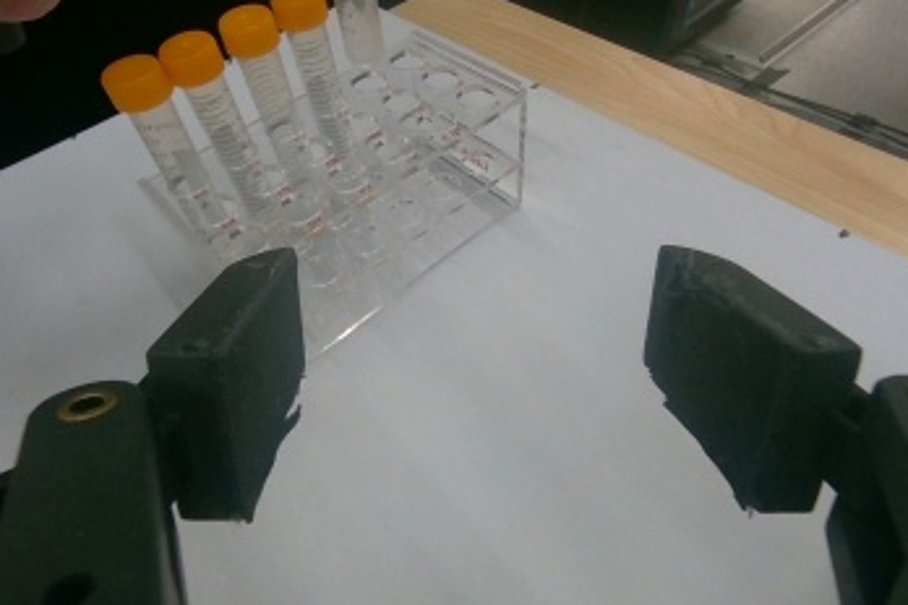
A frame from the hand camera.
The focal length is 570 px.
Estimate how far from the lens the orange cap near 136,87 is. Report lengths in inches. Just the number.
7.6
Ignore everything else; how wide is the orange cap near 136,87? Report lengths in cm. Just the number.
2.0
